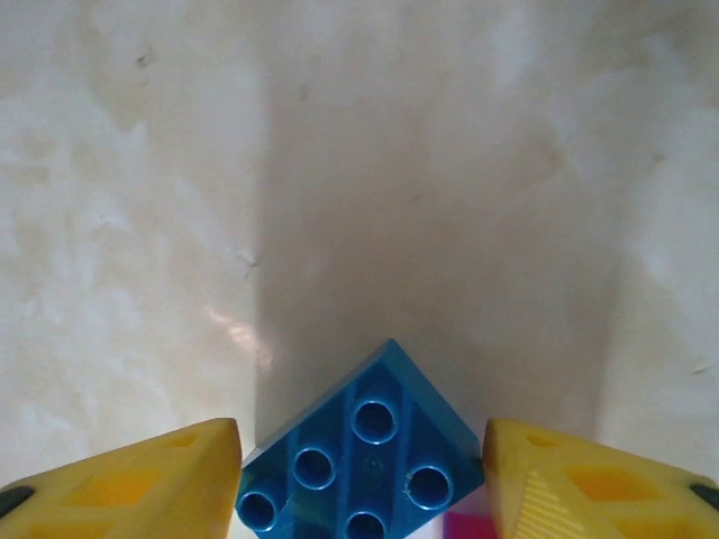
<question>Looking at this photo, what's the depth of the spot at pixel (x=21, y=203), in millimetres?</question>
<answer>122 mm</answer>
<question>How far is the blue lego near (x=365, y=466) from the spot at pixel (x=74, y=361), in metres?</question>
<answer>0.090 m</answer>
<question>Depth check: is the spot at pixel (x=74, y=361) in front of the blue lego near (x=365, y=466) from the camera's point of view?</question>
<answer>no</answer>
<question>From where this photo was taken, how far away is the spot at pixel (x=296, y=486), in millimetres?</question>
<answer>90 mm</answer>
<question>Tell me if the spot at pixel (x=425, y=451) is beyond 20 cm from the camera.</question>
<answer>no</answer>
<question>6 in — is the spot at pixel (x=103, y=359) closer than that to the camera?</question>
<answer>yes</answer>
